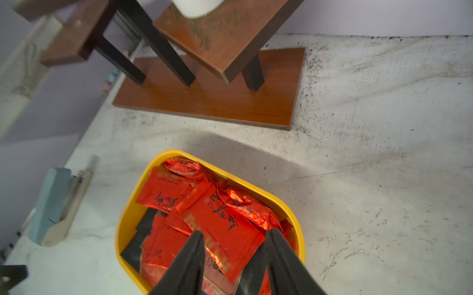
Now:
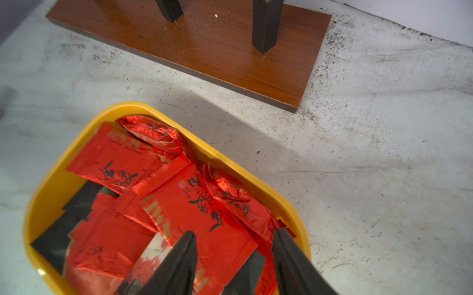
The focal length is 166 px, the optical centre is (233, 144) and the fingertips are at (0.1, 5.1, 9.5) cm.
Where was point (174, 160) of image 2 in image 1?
[200, 184]
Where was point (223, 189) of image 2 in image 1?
[233, 198]
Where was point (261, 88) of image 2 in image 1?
[258, 117]
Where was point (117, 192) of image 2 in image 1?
[166, 212]
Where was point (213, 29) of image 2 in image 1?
[218, 83]
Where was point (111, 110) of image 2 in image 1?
[157, 158]
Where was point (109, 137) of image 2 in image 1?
[157, 176]
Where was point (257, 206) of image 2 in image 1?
[257, 207]
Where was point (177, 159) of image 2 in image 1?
[201, 183]
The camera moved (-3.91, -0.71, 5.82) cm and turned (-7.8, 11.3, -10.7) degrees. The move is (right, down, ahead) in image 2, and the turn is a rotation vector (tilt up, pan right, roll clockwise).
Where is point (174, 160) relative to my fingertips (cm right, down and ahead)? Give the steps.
In image 1: (200, 184)
Lens distortion: small
Without the rotation = (200, 184) rotated by (7.8, -11.3, 10.7) degrees = (160, 152)
Parallax in x = 160 - 174 = -14 px
Pixels from centre = 160 - 233 = -73 px
Depth = (focal length * move right - pixels from centre * move ahead) / parallax = (166 * (-3.91) - (-73) * 5.82) / (-14) = (-649.06 - (-424.86)) / (-14) = -224.2 / (-14) = 16.0 cm
Right of the camera = (x - centre x) * depth / focal length = (174 - 233) * 16.0 / 166 = -5.7 cm
Down from the camera = (y - centre y) * depth / focal length = (160 - 144) * 16.0 / 166 = 1.5 cm
Offset = (right, down, depth) - fingertips = (-5.7, 1.5, 16.0) - (0.1, 5.1, 9.5) = (-5.8, -3.6, 6.5) cm
Between the fingers? no
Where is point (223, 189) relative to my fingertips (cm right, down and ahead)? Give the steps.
In image 1: (233, 198)
Lens distortion: small
Without the rotation = (233, 198) rotated by (7.8, -11.3, 10.7) degrees = (193, 171)
Parallax in x = 193 - 223 = -30 px
Pixels from centre = 193 - 233 = -40 px
Depth = (focal length * move right - pixels from centre * move ahead) / parallax = (166 * (-3.91) - (-40) * 5.82) / (-30) = (-649.06 - (-232.8)) / (-30) = -416.26 / (-30) = 13.9 cm
Right of the camera: about -0.8 cm
Down from the camera: about 3.5 cm
Offset = (right, down, depth) - fingertips = (-0.8, 3.5, 13.9) - (0.1, 5.1, 9.5) = (-0.9, -1.6, 4.4) cm
Between the fingers? no
